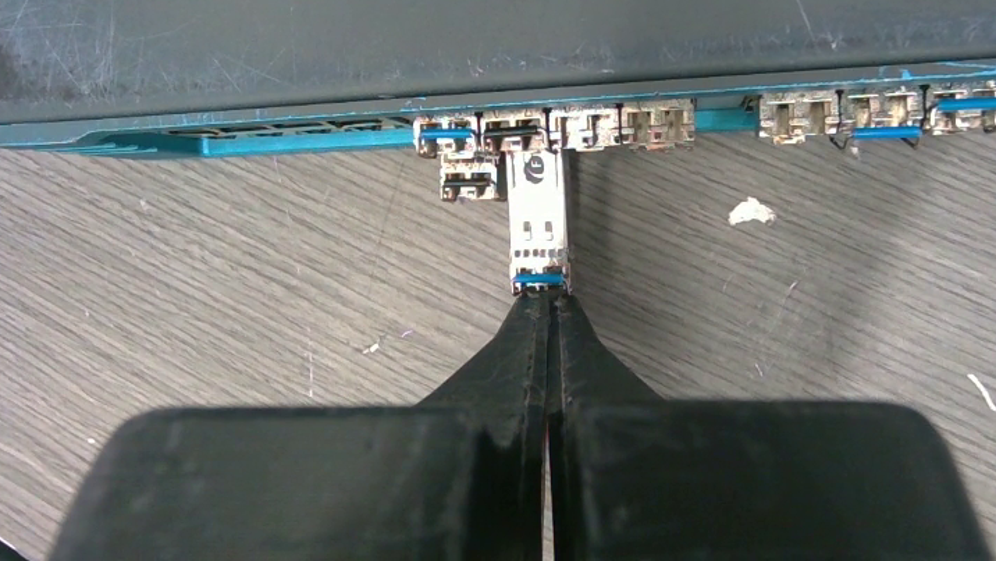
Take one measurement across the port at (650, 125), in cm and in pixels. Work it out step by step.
True span ≈ 1.4 cm
Opposite edges: (621, 125), (694, 125)
Span in the image = 694 − 621 = 73 px
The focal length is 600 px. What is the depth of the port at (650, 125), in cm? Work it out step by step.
Depth = focal length × true span ÷ span in the image = 600 × 1.4 ÷ 73 = 11.5 cm
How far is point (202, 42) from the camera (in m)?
0.123
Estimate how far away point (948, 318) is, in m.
0.136
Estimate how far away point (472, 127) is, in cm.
12.4
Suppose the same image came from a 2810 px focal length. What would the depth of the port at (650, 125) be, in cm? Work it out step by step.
Depth = focal length × true span ÷ span in the image = 2810 × 1.4 ÷ 73 = 53.9 cm
